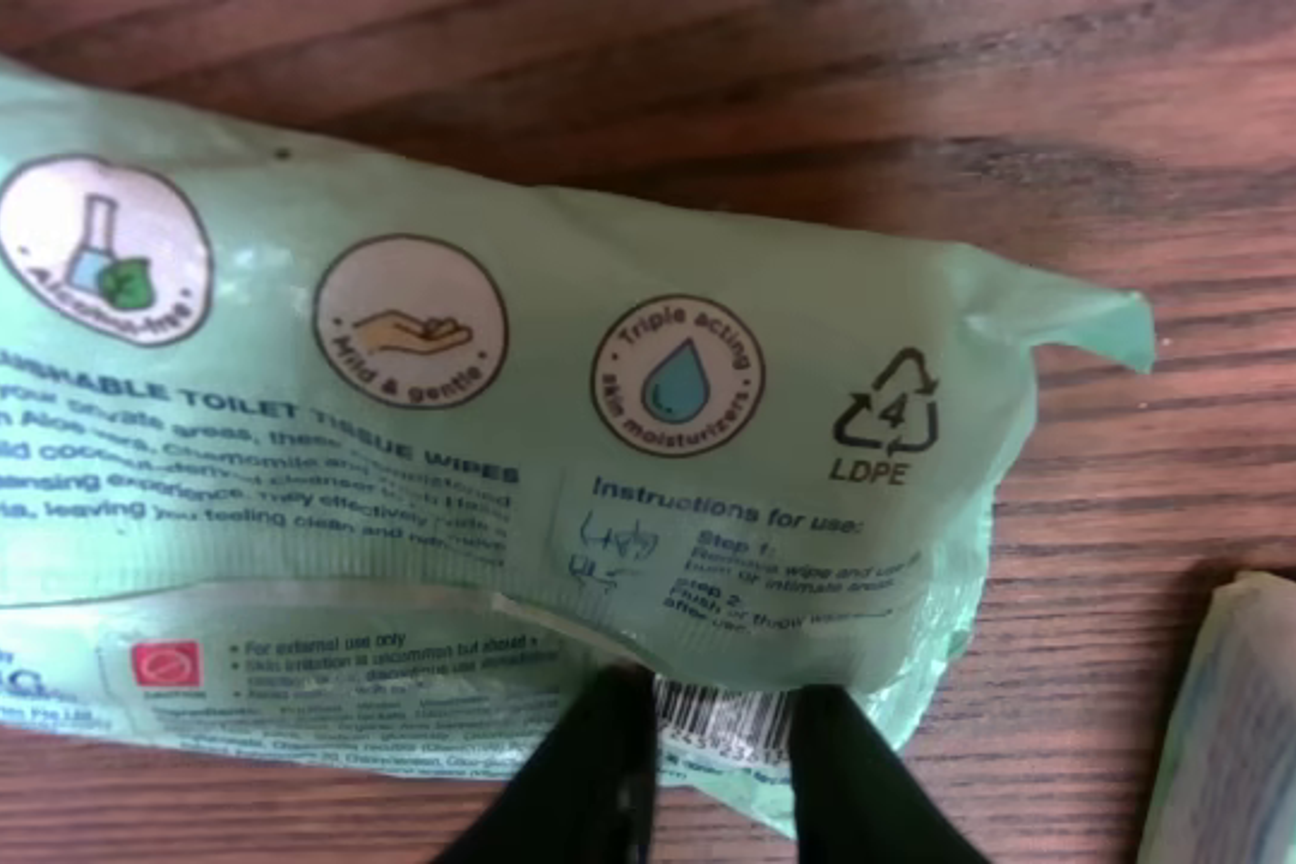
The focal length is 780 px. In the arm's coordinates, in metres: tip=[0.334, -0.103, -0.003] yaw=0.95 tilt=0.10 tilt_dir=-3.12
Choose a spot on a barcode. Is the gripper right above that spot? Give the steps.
Barcode: pixel (730, 723)
Going straight down, the gripper lands at: (707, 709)
Error right in the picture ≈ 0.003 m
Error up in the picture ≈ 0.001 m
Picture right, in the arm's axes = (cos(yaw), sin(yaw)) = (cos(0.95), sin(0.95)) = (0.582, 0.813)
Picture up, in the arm's axes = (-sin(yaw), cos(yaw)) = (-0.813, 0.582)
Move = error right × picture right + error up × picture up = 0.003 × (0.582, 0.813) + 0.001 × (-0.813, 0.582) = (0.001, 0.003) m
Goal = tip + move = (0.334, -0.103) + (0.001, 0.003) = (0.335, -0.100) m
Length of the move = √(0.001² + 0.003²) = 0.003 m
Lined up (within 0.02 m)? 0.003 < 0.02, so yes
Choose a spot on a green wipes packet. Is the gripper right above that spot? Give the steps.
Green wipes packet: pixel (416, 430)
Going straight down, the gripper lands at: (707, 709)
Error right in the picture ≈ -0.029 m
Error up in the picture ≈ 0.038 m
Picture right, in the arm's axes = (cos(yaw), sin(yaw)) = (cos(0.95), sin(0.95)) = (0.582, 0.813)
Picture up, in the arm's axes = (-sin(yaw), cos(yaw)) = (-0.813, 0.582)
Move = error right × picture right + error up × picture up = -0.029 × (0.582, 0.813) + 0.038 × (-0.813, 0.582) = (-0.048, -0.001) m
Goal = tip + move = (0.334, -0.103) + (-0.048, -0.001) = (0.286, -0.104) m
Length of the move = √((-0.048)² + (-0.001)²) = 0.048 m
Lined up (within 0.02 m)? 0.048 ≥ 0.02, so no
